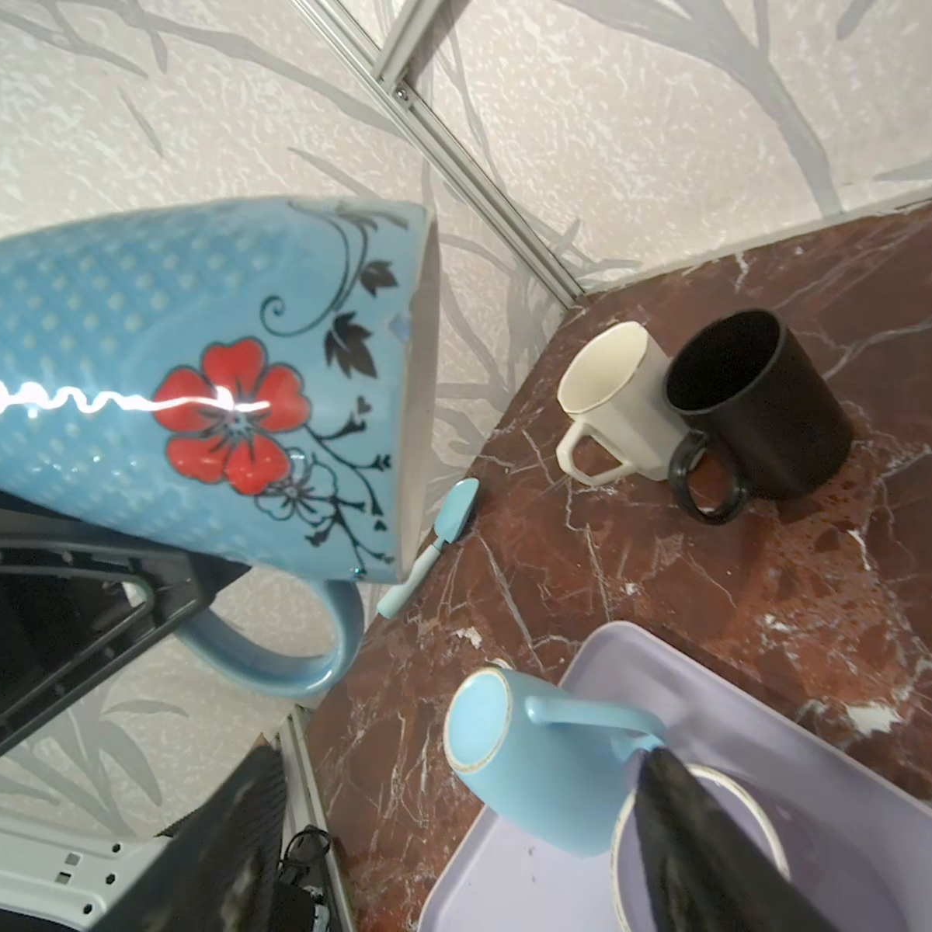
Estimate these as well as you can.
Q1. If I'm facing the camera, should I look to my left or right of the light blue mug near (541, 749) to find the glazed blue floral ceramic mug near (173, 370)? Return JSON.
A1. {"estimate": "right"}

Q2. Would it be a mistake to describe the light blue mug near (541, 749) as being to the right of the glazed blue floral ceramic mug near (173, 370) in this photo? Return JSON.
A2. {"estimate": "no"}

